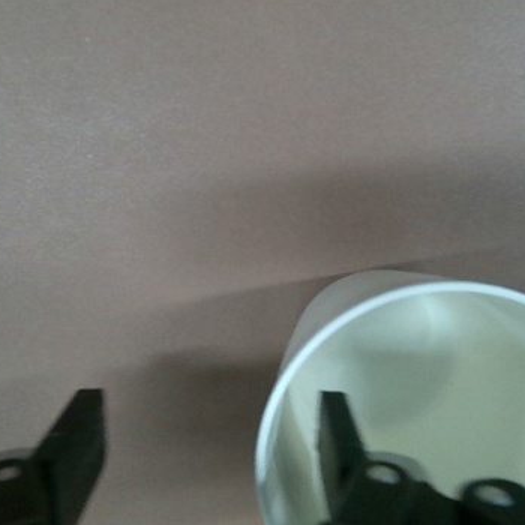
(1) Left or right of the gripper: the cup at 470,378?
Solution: Right
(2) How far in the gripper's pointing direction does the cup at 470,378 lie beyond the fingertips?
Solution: 1.8 centimeters
